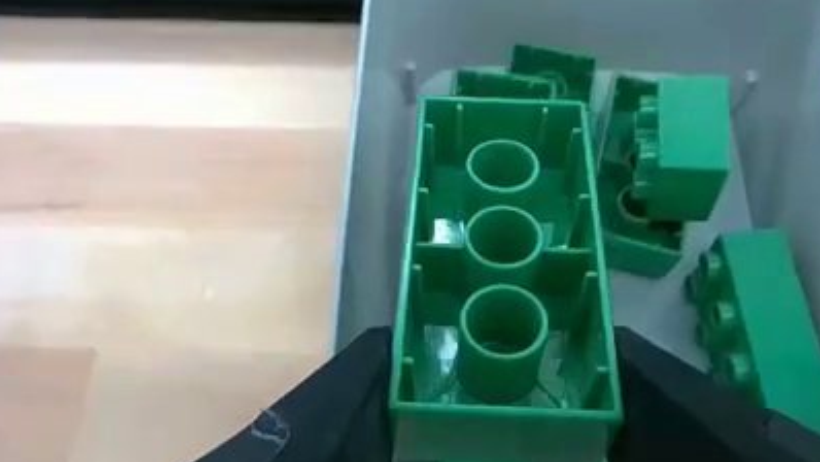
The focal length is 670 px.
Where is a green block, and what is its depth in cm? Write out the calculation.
Location: (759, 337)
Edges: (711, 361), (813, 328)
Span in the image = √((813 - 711)² + (361 - 328)²) = 107 px
True span ≈ 2.8 cm
Distance from the camera = focal length × true span / span in the image = 670 × 2.8 / 107 = 17.5 cm
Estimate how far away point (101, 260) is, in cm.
23.2
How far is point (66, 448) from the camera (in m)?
0.205
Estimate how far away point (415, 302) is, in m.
0.105
